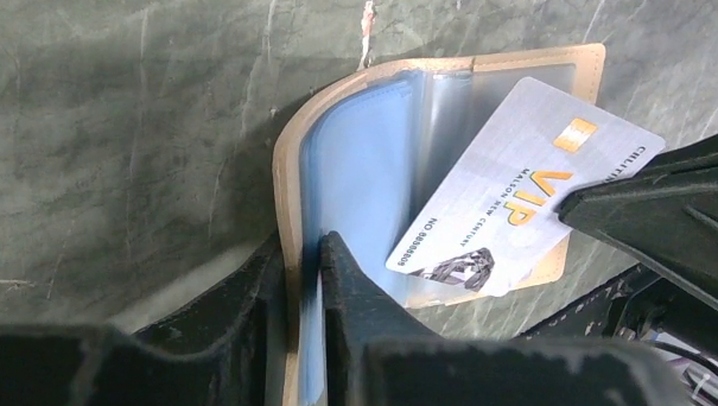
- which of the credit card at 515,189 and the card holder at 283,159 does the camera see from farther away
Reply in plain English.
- Comparing how far the credit card at 515,189 and the card holder at 283,159 are from the camera, the farther is the credit card.
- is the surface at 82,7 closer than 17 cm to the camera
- Yes
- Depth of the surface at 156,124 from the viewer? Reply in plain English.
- From where the picture was taken, the surface at 156,124 is about 12.3 cm away.
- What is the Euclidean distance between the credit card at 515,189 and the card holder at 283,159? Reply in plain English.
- Between the credit card at 515,189 and the card holder at 283,159, the distance is 8.0 cm.
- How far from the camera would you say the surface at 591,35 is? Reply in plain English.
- The photo places the surface at 591,35 at a depth of 23.4 cm.
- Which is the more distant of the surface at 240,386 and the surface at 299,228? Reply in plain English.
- Checking the surface at 240,386 against the surface at 299,228, the farther from the camera turns out to be the surface at 299,228.
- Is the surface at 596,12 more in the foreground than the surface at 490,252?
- No
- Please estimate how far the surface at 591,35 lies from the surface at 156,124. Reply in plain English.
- From the surface at 591,35 to the surface at 156,124 it is 19.9 cm.
